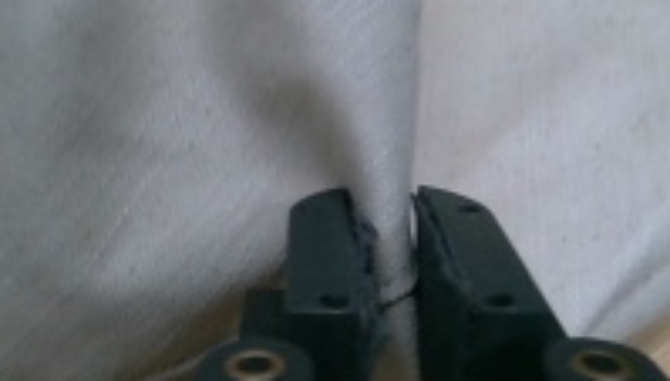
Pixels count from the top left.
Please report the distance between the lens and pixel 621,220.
13.7cm
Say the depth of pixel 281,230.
10.2cm
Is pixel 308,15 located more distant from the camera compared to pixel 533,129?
no
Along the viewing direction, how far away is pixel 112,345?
9.8cm
